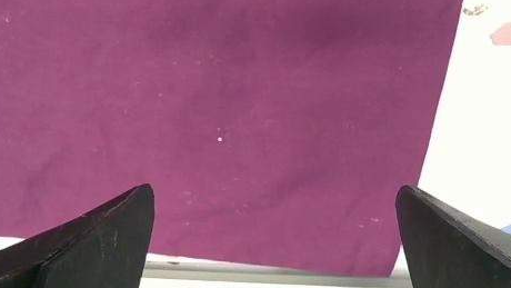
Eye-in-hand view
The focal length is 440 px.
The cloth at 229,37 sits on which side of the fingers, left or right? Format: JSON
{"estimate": "left"}

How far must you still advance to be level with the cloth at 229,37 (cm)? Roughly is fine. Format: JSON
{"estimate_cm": 9}

